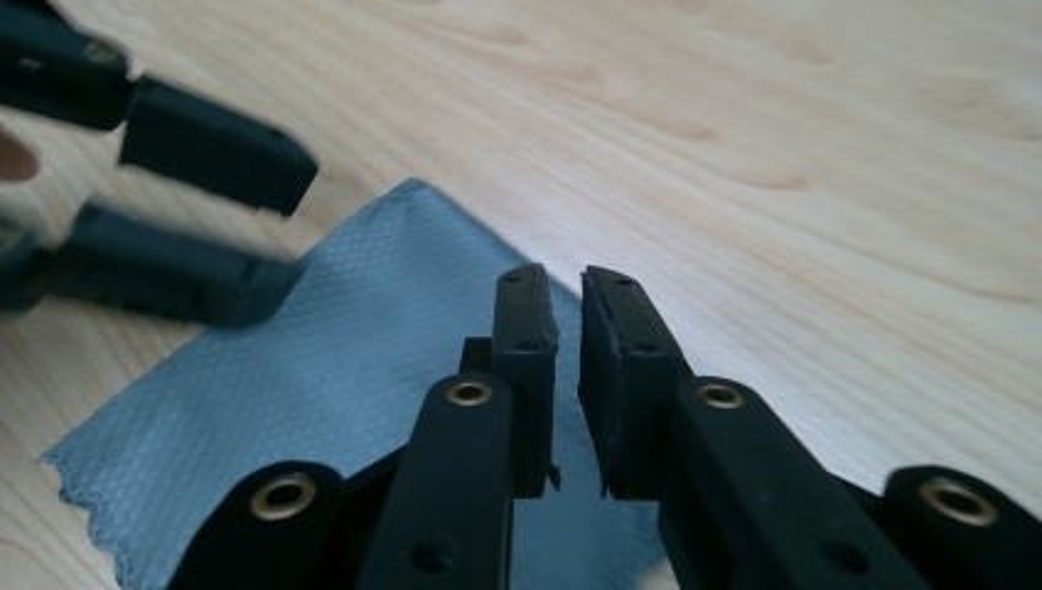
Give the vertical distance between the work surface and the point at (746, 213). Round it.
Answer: Its height is 0 cm.
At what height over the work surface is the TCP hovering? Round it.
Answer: The tips are 3 cm up.
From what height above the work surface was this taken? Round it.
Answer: It's 13 cm up.
